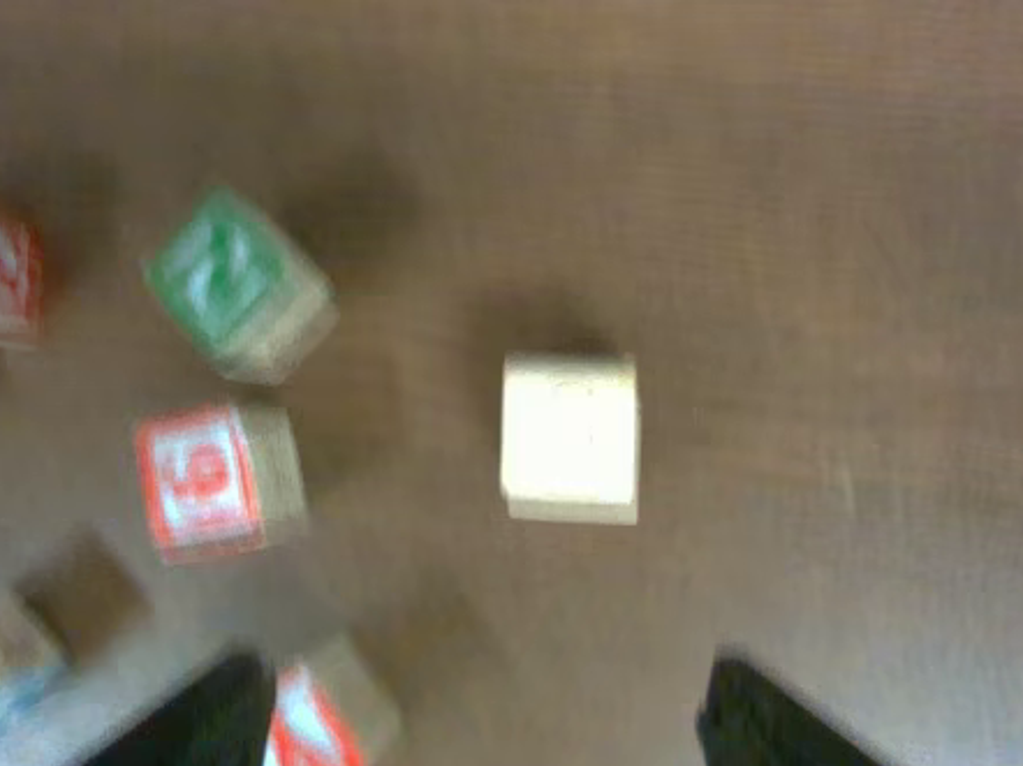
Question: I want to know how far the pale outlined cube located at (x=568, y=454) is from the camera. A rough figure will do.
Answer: 18 centimeters

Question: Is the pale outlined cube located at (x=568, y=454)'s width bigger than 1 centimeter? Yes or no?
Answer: yes

